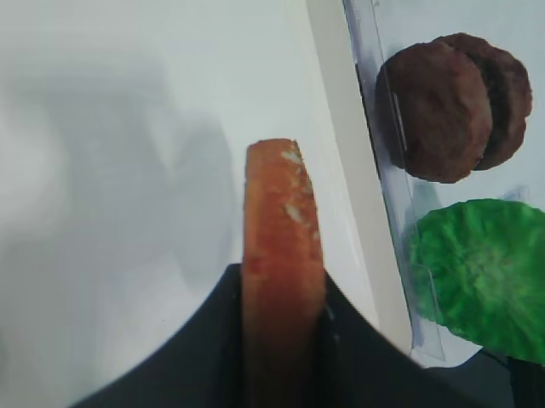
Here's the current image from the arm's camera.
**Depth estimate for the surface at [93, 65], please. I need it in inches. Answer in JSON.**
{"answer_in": 8.3}

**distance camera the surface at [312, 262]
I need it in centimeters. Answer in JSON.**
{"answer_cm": 8.8}

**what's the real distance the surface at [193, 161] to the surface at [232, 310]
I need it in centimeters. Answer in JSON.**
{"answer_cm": 15.7}

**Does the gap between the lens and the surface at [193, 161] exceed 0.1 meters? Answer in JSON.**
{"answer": true}

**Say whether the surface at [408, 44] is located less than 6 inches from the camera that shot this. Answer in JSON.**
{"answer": false}

